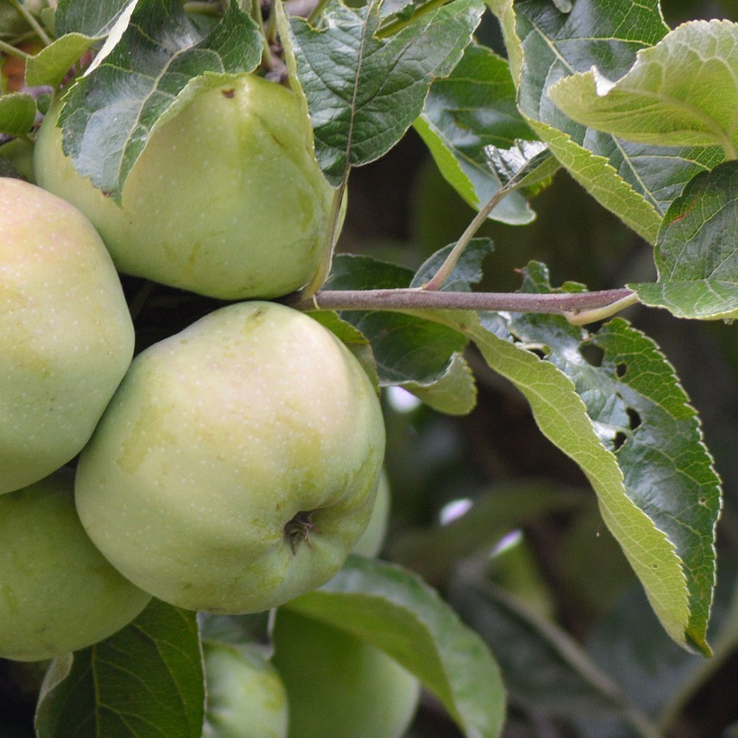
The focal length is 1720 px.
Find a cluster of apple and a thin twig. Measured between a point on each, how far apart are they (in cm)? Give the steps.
Cluster of apple: at (63, 380), depth ≈ 38.8 cm
Thin twig: at (469, 301), depth ≈ 42.4 cm
Offset in the image plane ≈ 9.6 cm
Depth offset = 42.4 − 38.8 = 3.6 cm
Total distance = √(offset in the image plane² + depth offset²) = √(9.6² + 3.6²) = 10.3 cm
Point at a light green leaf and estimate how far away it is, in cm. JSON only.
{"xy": [640, 433], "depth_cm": 45.8}
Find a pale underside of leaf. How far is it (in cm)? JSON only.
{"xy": [696, 93], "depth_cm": 40.6}
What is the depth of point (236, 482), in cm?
39.5
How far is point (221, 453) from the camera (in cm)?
39.5
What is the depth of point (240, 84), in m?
0.41
